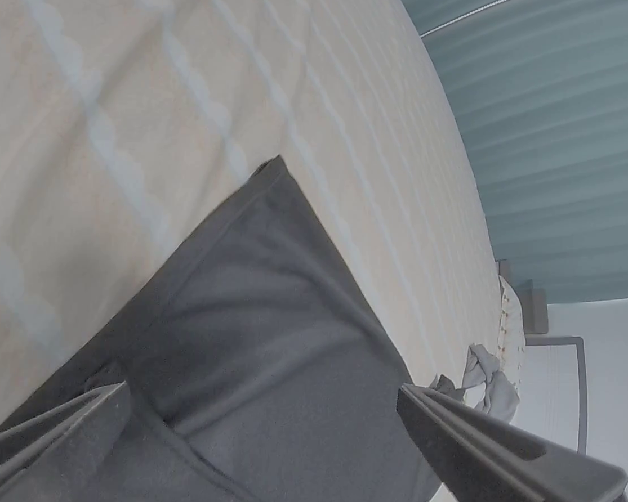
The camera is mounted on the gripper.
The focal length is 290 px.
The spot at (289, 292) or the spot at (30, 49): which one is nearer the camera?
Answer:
The spot at (30, 49)
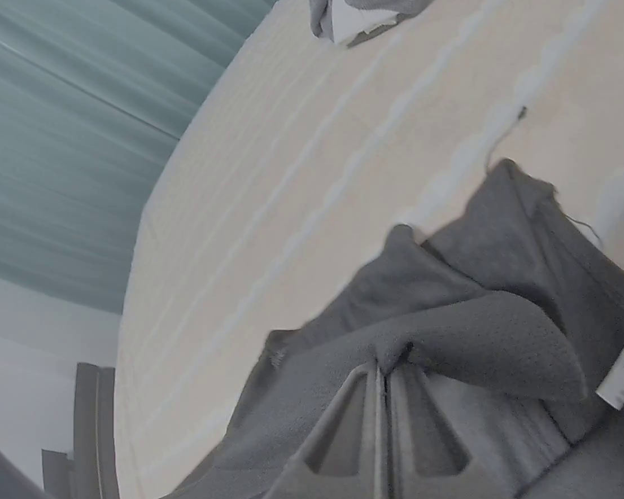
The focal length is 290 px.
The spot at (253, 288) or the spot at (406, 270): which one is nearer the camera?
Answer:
The spot at (406, 270)
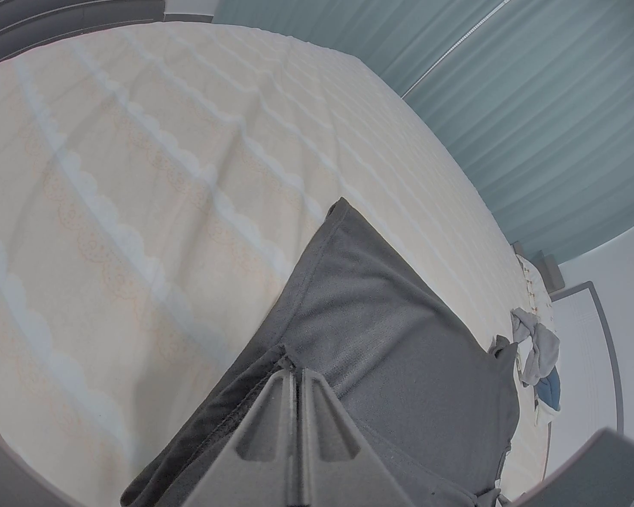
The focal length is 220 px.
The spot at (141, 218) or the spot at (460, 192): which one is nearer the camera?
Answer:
The spot at (141, 218)
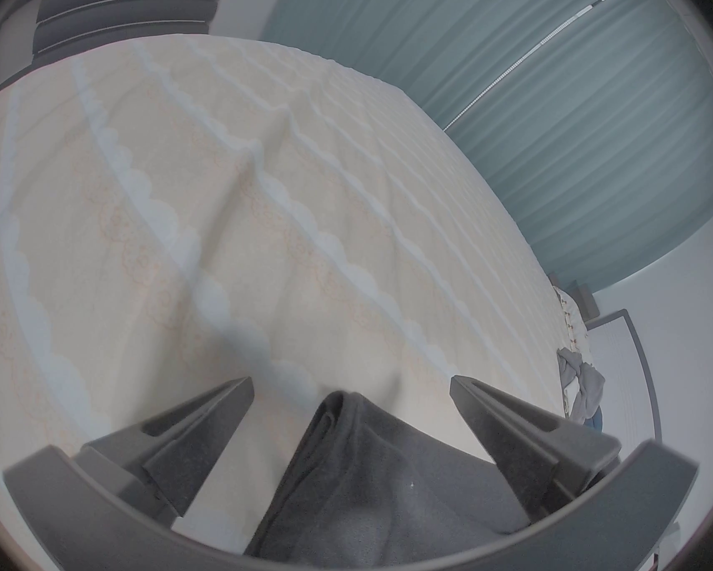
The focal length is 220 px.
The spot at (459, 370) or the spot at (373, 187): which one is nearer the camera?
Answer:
The spot at (459, 370)
